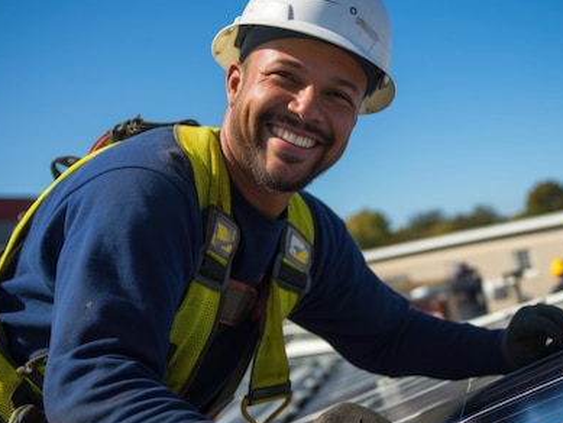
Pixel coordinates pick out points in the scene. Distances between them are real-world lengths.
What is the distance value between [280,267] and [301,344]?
26.1 ft

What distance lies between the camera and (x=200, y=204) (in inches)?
87.8

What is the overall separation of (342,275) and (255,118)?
102 centimetres

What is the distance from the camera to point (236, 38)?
315cm

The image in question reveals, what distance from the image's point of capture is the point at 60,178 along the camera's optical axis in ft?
7.60

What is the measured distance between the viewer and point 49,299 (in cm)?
221

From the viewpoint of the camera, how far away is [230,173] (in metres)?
2.58

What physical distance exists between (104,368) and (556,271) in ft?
40.3

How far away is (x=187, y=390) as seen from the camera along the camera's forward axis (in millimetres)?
2563

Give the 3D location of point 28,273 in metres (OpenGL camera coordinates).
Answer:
(-0.91, -0.22, -2.27)

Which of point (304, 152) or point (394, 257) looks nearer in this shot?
point (304, 152)

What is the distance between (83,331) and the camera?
1.71 meters

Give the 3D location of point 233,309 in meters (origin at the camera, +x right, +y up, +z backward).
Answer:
(-0.20, -0.42, -2.59)

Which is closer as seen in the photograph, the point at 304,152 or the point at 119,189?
the point at 119,189

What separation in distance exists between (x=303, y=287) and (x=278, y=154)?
0.68m

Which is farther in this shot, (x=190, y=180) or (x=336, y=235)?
(x=336, y=235)

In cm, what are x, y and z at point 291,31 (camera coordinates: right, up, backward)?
(5, 78, -265)

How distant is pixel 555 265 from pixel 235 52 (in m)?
11.0

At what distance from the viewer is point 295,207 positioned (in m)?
2.92

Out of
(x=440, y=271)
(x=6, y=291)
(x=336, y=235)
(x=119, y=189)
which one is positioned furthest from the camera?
(x=440, y=271)

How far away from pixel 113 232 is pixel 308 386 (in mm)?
5959

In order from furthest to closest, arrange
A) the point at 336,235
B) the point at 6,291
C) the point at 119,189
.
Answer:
the point at 336,235 > the point at 6,291 > the point at 119,189

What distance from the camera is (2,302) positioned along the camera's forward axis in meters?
2.35
